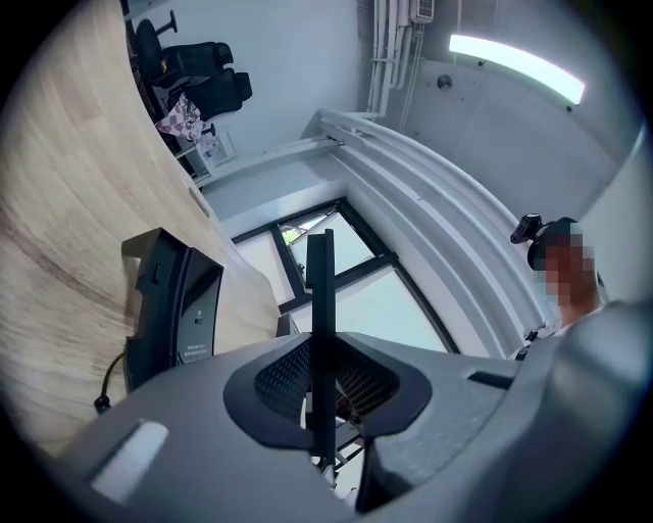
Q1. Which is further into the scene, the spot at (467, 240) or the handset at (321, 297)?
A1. In terms of distance to the camera, between the spot at (467, 240) and the handset at (321, 297) the larger belongs to the spot at (467, 240).

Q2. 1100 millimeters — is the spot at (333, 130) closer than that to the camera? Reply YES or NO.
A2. NO.

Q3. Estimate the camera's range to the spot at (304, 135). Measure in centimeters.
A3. The range from the camera to the spot at (304, 135) is 198.5 centimeters.

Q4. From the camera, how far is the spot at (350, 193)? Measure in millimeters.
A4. The spot at (350, 193) has a depth from the camera of 1666 millimeters.

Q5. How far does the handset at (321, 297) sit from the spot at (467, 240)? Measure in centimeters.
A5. The estimated distance from the handset at (321, 297) to the spot at (467, 240) is 120.6 centimeters.

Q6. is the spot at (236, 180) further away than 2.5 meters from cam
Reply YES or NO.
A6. NO.

